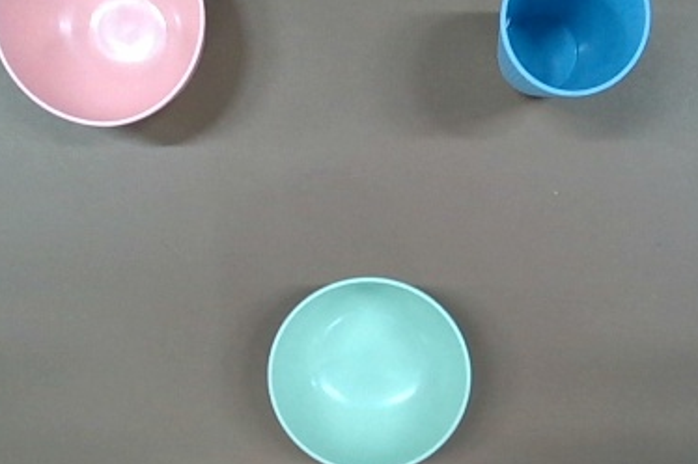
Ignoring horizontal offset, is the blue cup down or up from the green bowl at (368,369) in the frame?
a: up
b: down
a
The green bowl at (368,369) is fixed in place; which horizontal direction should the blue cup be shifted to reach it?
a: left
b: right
a
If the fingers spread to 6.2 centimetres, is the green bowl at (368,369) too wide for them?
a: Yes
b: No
a
